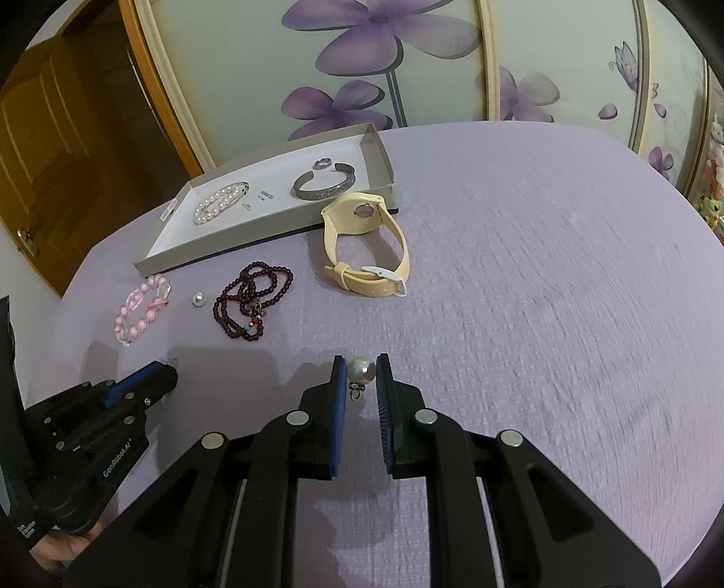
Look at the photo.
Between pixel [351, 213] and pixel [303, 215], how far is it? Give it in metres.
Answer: Best guess: 0.047 metres.
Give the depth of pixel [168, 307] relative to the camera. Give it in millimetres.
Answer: Pixel [168, 307] sits about 217 millimetres away.
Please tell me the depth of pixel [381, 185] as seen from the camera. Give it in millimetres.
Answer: Somewhere near 254 millimetres.
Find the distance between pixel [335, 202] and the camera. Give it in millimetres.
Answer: The depth is 190 millimetres.
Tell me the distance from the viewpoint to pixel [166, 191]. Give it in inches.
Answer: I'd estimate 65.1 inches.
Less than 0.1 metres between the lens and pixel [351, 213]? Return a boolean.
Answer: False
